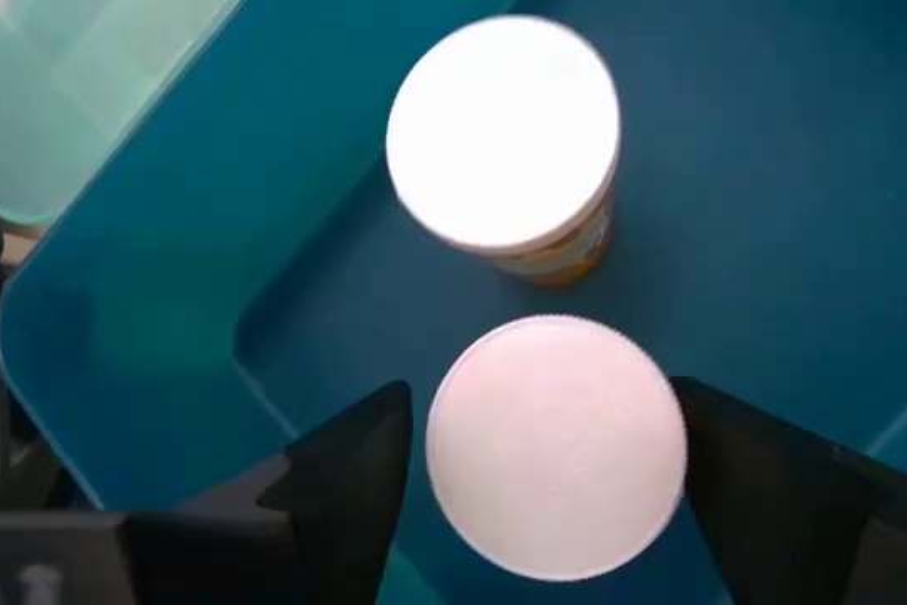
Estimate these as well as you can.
In this view, are the fingertips located to the right of the dark teal bin seen at x=817, y=200? (yes/no) No
The dark teal bin seen at x=817, y=200: which way does the bottle have to move to get there, right or left? right
If the gripper picked up the bottle, would it bring it closer to the camera or farther from the camera to place it at the dark teal bin seen at x=817, y=200? farther
In the image, which vertical direction moves the gripper away from the dark teal bin seen at x=817, y=200? down
With the dark teal bin seen at x=817, y=200 as the fixed target, is the bottle moved down or up in the image? up
